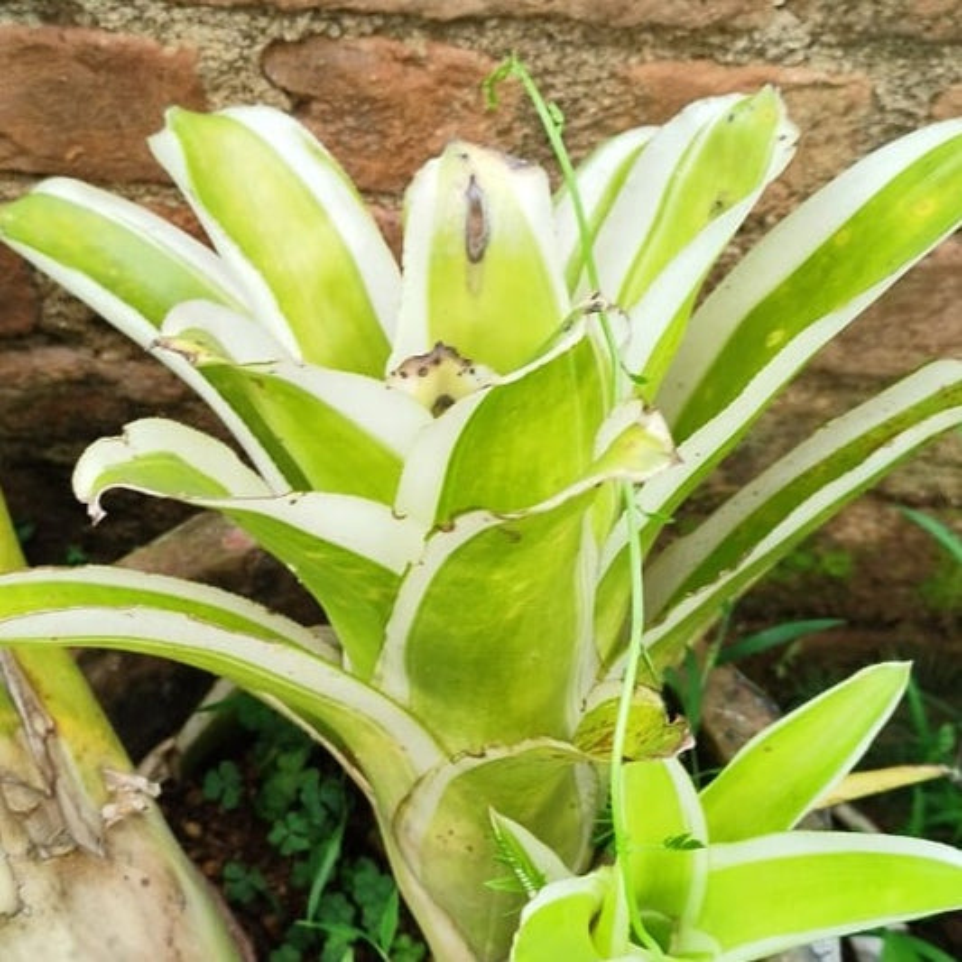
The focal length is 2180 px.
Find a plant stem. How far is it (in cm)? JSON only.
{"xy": [630, 509], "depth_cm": 120.8}
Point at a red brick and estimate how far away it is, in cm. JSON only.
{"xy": [804, 100], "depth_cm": 161.5}
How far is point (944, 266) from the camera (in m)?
1.689
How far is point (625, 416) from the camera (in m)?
1.123
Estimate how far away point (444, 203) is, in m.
1.230
